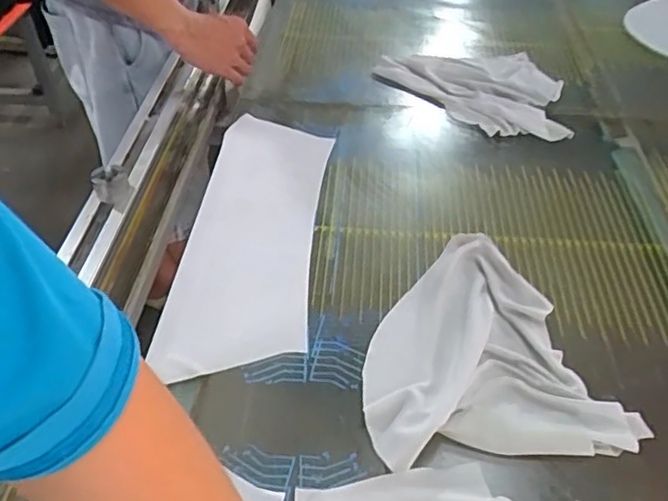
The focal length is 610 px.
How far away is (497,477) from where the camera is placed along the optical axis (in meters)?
0.510

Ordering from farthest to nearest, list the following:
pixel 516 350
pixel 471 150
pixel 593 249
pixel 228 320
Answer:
pixel 471 150, pixel 593 249, pixel 228 320, pixel 516 350

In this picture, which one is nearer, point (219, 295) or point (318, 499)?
point (318, 499)

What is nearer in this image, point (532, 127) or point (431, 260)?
point (431, 260)

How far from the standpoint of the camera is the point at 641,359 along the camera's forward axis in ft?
1.968

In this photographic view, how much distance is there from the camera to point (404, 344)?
1.972ft

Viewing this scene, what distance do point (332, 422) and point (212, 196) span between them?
36.9 cm

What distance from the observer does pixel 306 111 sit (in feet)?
3.112

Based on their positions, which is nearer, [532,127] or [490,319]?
[490,319]

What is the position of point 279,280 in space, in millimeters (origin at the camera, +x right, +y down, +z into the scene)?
(-61, 34, 685)

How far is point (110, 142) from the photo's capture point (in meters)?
1.062

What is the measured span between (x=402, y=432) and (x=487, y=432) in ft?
0.249

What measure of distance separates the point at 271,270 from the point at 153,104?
0.393 metres

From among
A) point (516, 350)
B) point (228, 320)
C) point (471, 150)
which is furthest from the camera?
point (471, 150)

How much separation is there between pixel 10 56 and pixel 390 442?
2.304 meters

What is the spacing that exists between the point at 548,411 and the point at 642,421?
81 mm

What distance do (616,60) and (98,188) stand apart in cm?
106.9

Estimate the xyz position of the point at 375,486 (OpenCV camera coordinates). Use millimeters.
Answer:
(34, 192, 500)

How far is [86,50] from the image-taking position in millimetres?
978

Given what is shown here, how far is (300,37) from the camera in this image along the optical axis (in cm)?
111.6

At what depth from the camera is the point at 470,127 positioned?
907mm

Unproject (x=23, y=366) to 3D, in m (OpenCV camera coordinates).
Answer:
(-0.117, 0.044, 0.232)

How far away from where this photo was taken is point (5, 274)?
0.744 ft
